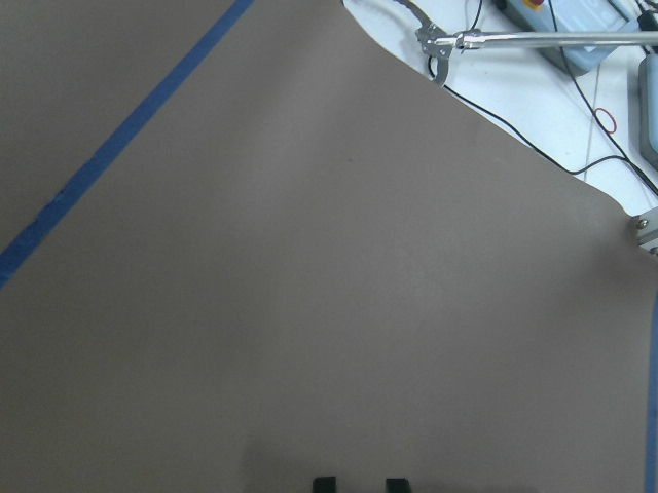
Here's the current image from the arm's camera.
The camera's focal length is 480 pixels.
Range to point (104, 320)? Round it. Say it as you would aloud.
twenty-three centimetres
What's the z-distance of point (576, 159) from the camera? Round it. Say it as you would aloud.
sixty-one centimetres
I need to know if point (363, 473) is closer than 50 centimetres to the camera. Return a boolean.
true
